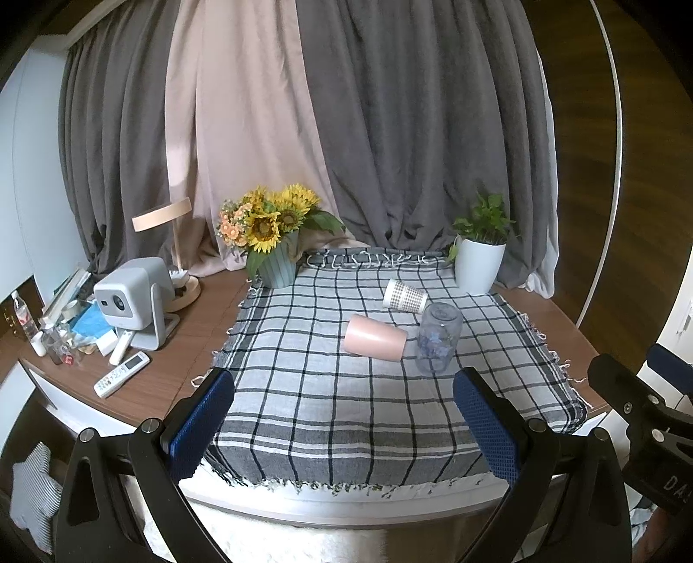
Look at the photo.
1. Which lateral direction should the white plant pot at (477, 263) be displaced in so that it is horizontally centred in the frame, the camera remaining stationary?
Left
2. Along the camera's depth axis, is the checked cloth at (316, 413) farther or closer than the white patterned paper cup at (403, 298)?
Closer
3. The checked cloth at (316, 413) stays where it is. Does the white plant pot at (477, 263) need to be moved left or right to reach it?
Left
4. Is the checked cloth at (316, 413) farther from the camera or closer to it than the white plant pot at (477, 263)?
Closer
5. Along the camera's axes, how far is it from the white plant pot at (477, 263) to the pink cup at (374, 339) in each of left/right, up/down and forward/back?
29.2cm left, 15.9cm down and 15.9cm back
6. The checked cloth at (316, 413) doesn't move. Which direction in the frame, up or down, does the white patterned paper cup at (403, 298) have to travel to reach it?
Down
